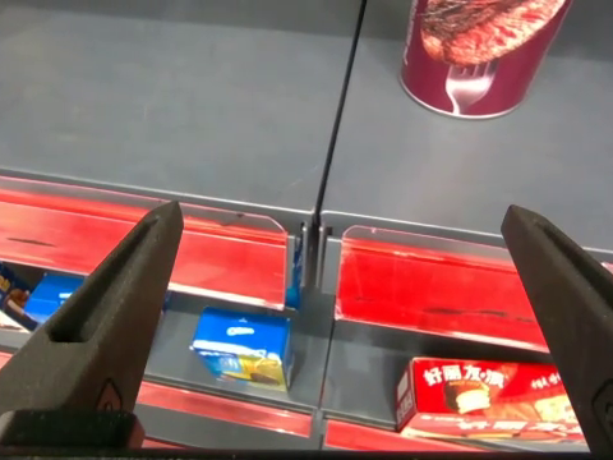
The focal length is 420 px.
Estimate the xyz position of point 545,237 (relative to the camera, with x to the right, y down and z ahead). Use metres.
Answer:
(0.062, 0.002, 0.105)

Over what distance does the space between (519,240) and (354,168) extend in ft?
0.34

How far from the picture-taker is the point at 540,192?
193mm

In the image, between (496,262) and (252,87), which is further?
(252,87)

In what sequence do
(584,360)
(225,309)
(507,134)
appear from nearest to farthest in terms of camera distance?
(584,360) < (507,134) < (225,309)

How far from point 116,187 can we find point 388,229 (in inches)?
5.12

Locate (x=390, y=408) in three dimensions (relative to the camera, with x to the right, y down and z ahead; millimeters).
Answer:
(109, 232, 539)

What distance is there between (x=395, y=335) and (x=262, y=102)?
44.7 centimetres

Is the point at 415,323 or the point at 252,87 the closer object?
the point at 415,323

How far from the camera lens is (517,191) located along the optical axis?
7.65 inches

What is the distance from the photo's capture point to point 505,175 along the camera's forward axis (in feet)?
0.65

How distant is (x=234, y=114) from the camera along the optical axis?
227 mm

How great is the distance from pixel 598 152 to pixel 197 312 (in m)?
0.53

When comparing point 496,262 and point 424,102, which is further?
point 424,102

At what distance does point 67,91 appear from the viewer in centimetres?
24.1

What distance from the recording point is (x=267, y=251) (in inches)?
7.43

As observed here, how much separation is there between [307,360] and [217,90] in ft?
1.42

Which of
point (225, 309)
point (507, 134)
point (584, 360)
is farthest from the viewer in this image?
point (225, 309)

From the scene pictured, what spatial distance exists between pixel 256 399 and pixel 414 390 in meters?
0.22

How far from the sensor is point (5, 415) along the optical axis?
0.199 feet

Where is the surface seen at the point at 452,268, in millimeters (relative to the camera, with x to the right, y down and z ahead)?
(62, 17, 177)

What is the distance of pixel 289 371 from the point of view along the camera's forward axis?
0.53 m

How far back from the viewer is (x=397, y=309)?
19.1 cm
